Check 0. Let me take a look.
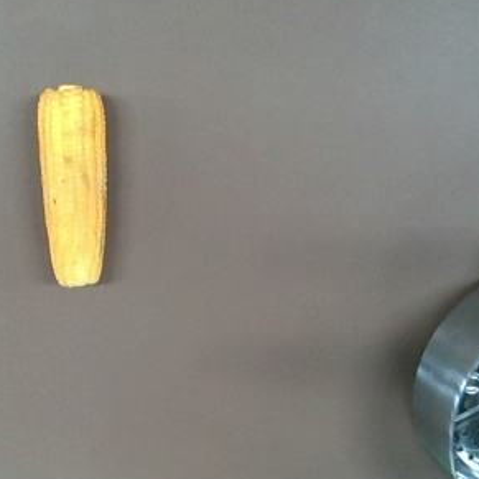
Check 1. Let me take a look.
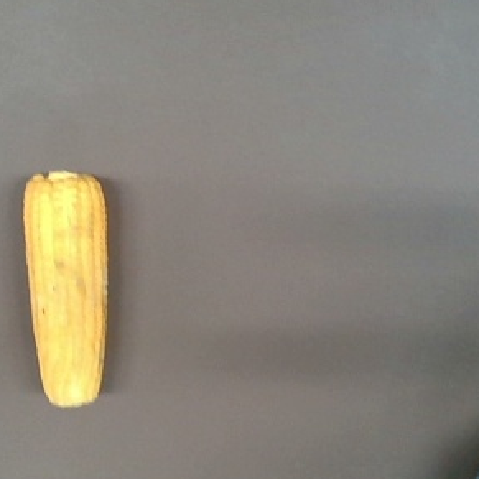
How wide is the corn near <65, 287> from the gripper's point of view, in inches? That'd be about 2.0 in.
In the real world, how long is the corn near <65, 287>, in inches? It's about 6.1 in long.
